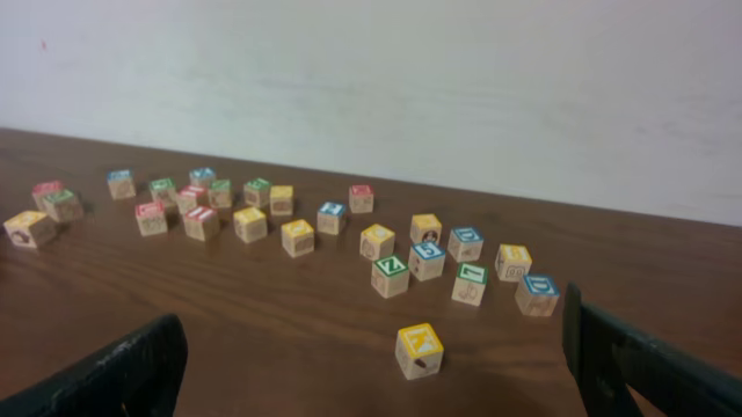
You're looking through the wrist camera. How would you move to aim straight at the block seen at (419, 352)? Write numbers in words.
Two inches right, six inches down.

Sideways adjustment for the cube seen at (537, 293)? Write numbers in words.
Seven inches right.

